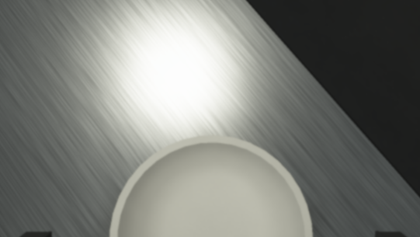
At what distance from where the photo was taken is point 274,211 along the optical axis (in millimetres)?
136

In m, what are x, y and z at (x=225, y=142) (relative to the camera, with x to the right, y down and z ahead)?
(0.006, 0.010, 0.129)

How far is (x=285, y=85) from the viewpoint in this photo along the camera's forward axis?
0.15m

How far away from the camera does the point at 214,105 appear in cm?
15.2

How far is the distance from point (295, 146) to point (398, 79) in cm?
51.1

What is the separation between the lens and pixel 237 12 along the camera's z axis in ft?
0.53

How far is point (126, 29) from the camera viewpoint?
0.16 meters

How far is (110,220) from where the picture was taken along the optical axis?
143 millimetres

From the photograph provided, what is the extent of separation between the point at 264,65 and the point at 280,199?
64mm

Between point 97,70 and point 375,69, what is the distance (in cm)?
57.6

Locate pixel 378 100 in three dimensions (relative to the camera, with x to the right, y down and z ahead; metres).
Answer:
(0.350, -0.037, 0.650)

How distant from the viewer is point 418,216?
0.14 metres

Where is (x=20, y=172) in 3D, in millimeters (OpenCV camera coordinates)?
(-86, 25, 147)

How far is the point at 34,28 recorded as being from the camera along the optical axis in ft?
0.52

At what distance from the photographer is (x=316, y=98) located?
0.499ft
